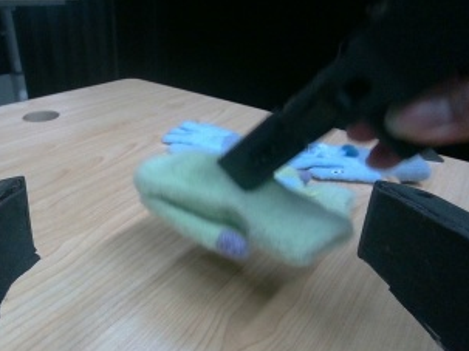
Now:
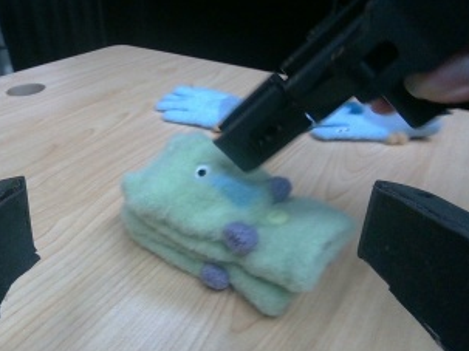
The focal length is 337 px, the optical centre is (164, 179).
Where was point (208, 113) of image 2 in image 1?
[211, 148]
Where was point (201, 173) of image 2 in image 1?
moved
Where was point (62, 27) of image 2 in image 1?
[78, 57]
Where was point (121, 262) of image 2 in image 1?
[122, 283]
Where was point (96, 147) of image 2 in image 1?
[104, 174]
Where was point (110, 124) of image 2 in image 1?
[119, 153]
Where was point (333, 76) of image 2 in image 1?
moved
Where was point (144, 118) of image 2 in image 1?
[151, 149]
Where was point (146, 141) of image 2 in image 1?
hidden
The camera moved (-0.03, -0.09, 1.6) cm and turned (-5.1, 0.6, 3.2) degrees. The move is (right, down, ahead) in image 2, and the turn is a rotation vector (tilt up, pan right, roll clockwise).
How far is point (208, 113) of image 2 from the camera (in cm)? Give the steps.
Same point in image 1: (211, 148)
Lens distortion: small
Corrected for the turn = (211, 148) rotated by (5.1, -0.6, -3.2) degrees = (205, 115)
Disparity in x = 205 - 208 = -3 px, too small to triangulate
Depth by eye ≈ 34.2 cm
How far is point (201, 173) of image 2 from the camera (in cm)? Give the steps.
Same point in image 1: it moved, so can't triangulate
Depth by eye ≈ 18.1 cm
